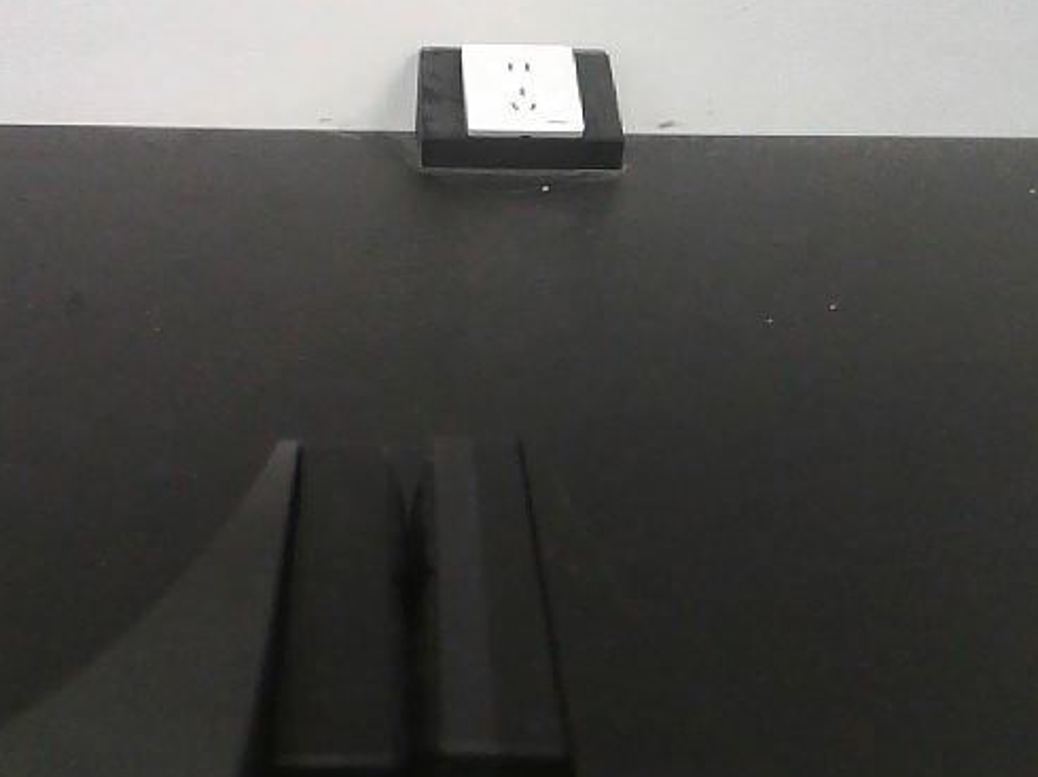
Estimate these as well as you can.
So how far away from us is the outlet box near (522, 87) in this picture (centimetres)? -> 76.4 cm
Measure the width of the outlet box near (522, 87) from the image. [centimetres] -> 8.4 cm
